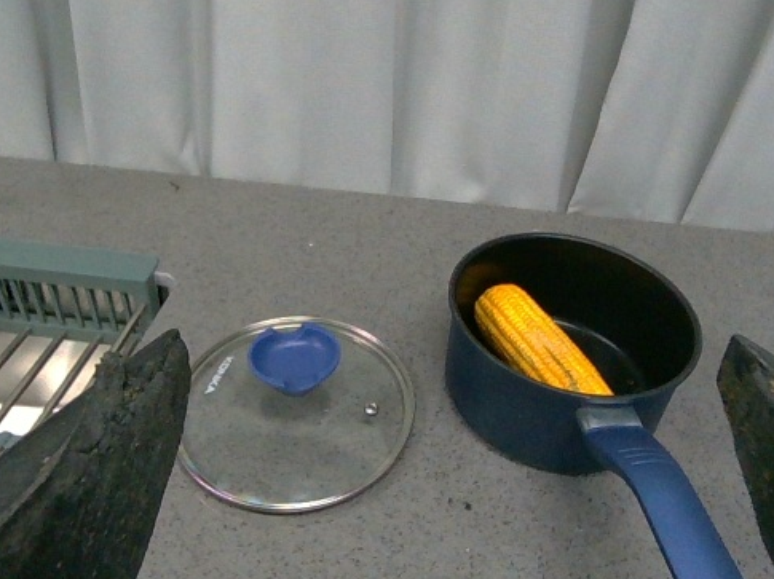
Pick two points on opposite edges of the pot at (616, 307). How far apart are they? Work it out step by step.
True span ≈ 12.8 cm
Opposite edges: (577, 472), (698, 324)
Span in pixels = √((698 - 577)² + (472 - 324)²) = 191 px
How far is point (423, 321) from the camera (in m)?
0.547
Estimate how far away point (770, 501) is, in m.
0.086
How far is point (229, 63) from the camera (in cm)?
65.4
